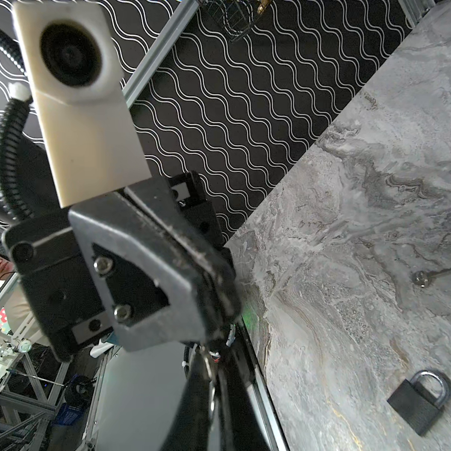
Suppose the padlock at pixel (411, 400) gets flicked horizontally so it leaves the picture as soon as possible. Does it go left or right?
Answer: right
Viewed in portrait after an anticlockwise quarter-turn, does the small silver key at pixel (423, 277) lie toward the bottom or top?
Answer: top
